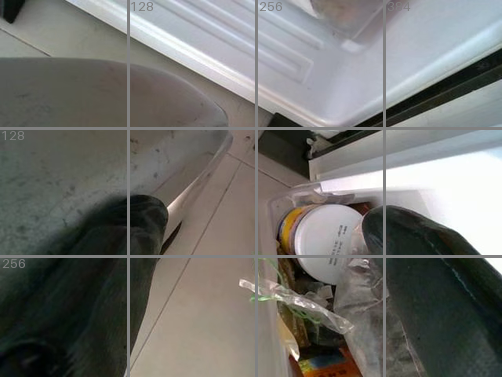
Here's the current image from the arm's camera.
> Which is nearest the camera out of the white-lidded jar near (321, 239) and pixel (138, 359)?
The white-lidded jar near (321, 239)
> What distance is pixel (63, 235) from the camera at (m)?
0.070 meters
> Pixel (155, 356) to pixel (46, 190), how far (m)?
0.482 meters
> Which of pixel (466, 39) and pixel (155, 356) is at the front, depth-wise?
Pixel (466, 39)
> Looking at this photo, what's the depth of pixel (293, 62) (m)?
0.402 meters
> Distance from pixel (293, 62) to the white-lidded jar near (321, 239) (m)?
0.228 meters
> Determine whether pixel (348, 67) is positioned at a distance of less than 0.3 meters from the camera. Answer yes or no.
No
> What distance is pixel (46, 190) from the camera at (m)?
0.073 meters
